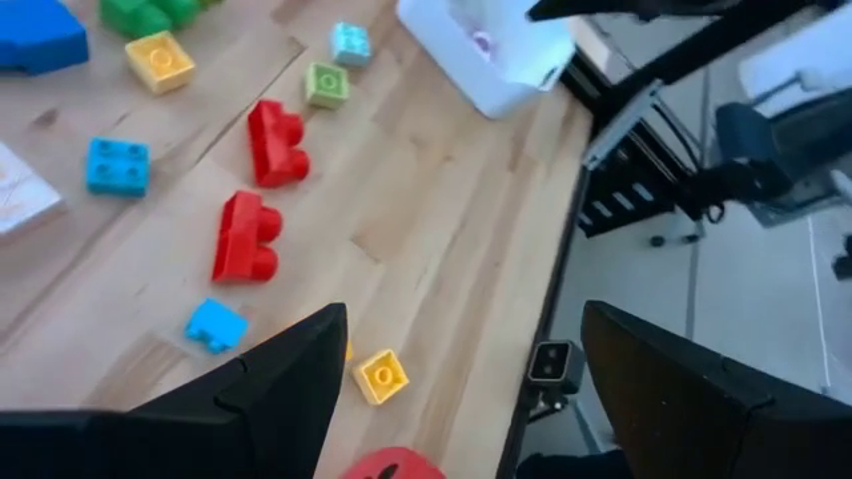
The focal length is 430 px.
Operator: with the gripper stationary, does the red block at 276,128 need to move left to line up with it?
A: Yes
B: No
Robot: B: No
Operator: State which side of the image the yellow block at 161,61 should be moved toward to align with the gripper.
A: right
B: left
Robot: A: right
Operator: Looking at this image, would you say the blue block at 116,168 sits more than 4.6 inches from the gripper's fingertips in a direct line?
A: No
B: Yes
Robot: B: Yes
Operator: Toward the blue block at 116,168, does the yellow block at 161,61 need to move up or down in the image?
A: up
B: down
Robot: B: down
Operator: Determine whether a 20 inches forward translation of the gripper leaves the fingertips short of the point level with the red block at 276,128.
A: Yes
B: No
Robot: B: No
